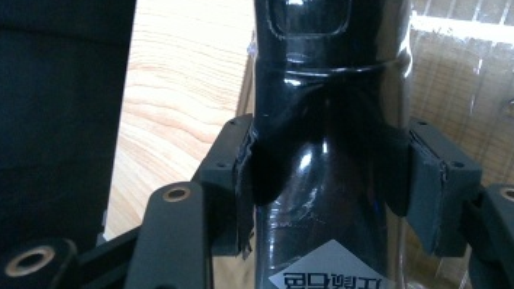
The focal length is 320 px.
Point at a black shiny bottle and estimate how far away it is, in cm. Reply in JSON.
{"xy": [330, 129], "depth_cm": 7.4}
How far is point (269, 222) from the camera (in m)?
0.082
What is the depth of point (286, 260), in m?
0.080
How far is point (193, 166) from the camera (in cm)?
24.7
